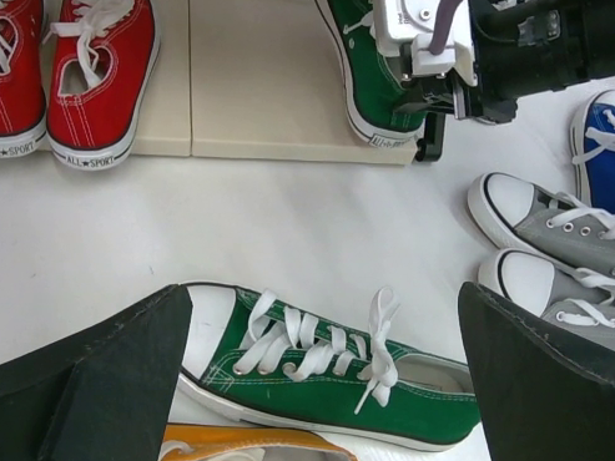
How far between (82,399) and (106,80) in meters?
0.339

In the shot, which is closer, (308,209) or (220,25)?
(308,209)

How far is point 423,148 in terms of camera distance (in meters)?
0.520

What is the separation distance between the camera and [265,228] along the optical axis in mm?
445

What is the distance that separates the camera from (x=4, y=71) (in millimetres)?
361

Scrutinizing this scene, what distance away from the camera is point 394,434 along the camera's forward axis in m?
0.346

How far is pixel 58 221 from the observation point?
0.404 m

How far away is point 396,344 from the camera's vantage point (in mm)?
345

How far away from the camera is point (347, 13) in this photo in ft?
1.437

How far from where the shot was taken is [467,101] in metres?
0.295

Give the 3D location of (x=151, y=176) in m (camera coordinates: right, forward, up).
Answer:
(-0.142, 0.447, 0.049)

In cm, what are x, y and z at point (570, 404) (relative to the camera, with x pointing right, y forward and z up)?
(4.4, 8.0, -2.9)

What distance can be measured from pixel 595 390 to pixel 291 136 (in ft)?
1.391

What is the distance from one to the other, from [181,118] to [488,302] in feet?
1.281

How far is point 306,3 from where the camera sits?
1.954 feet

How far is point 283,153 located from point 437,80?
0.209 metres

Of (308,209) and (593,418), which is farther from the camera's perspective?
(308,209)

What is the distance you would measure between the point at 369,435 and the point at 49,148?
35.9 cm

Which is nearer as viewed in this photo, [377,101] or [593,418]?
[593,418]

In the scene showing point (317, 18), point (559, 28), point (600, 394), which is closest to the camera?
point (600, 394)

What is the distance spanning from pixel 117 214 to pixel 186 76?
0.160 metres

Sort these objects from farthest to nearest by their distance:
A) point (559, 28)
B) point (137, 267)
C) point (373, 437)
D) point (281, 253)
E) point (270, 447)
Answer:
point (281, 253) → point (137, 267) → point (373, 437) → point (270, 447) → point (559, 28)

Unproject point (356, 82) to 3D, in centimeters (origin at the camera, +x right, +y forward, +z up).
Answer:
(4.2, 42.4, 12.9)
